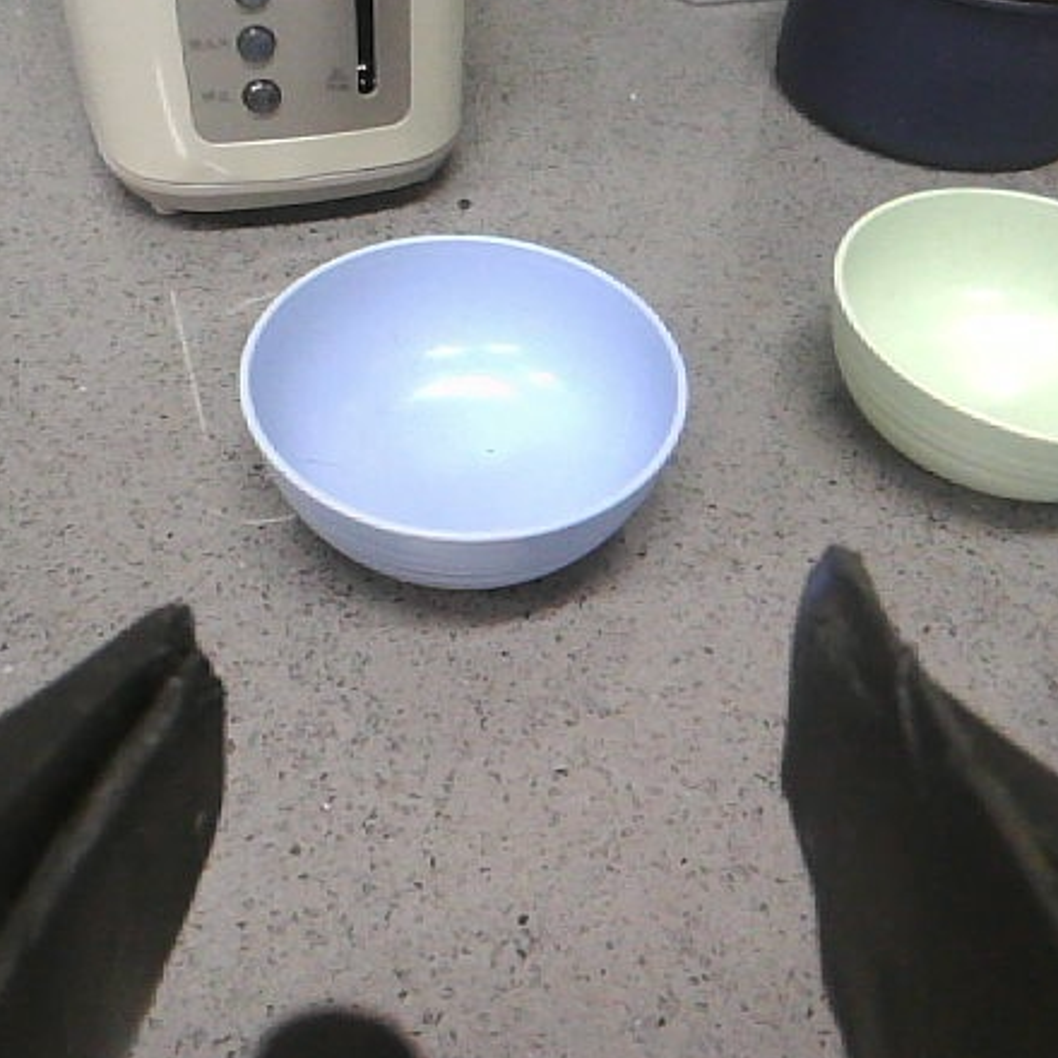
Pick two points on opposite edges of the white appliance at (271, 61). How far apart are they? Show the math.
Actual span ≈ 14.5 cm
Edges: (75, 61), (460, 61)
Span in the image = 460 - 75 = 385 px
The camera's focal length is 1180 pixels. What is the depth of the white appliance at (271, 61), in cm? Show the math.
Depth = focal length · actual span / span in the image = 1180 · 14.5 / 385 = 44.4 cm
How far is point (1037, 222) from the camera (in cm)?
44.4
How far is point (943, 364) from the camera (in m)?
0.45
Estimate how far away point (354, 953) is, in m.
0.29
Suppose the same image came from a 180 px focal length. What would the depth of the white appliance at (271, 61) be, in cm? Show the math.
Depth = focal length · actual span / span in the image = 180 · 14.5 / 385 = 6.8 cm
